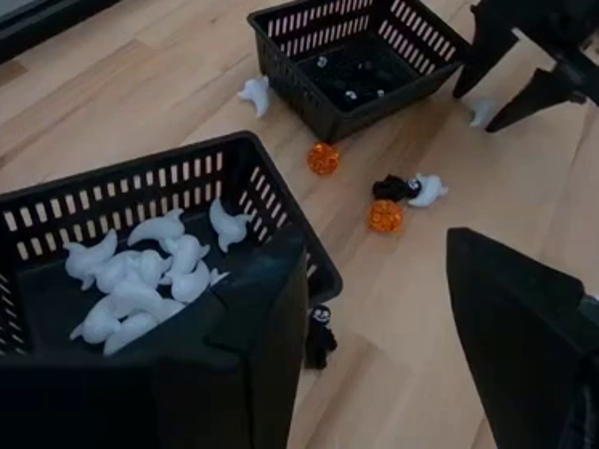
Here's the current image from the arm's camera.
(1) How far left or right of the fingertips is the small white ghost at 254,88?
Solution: 7.9 cm to the left
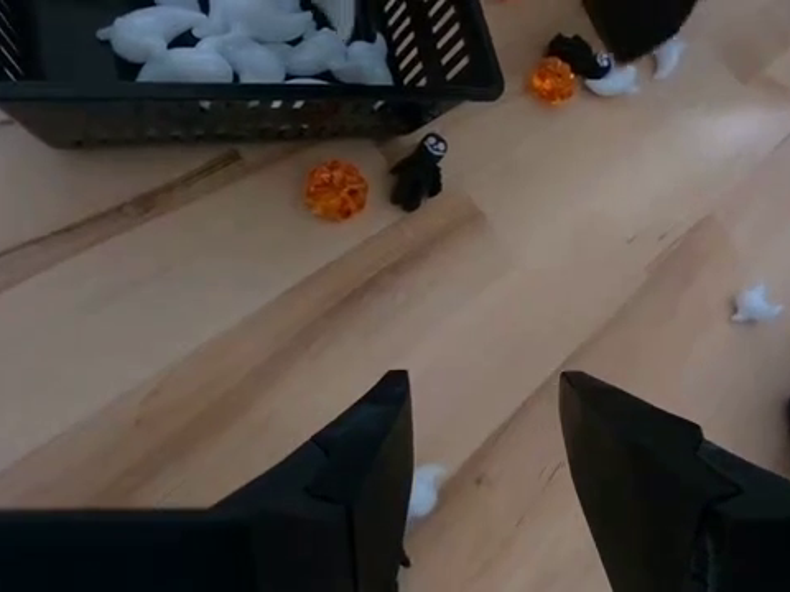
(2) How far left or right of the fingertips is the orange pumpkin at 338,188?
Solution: 5.2 cm to the left
